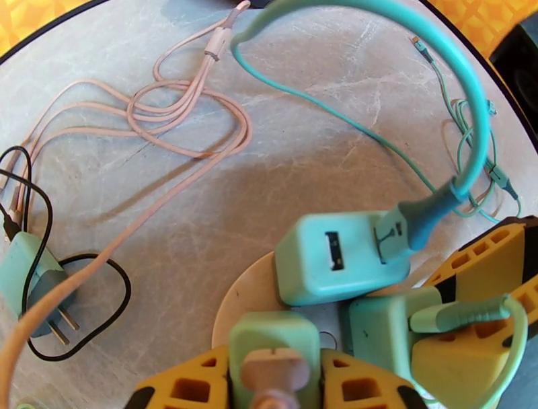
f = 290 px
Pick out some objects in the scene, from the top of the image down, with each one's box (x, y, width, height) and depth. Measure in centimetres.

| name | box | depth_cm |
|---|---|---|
| teal charging cable | [412, 37, 110, 186] | 23.1 |
| teal charging cable | [409, 295, 119, 114] | 6.5 |

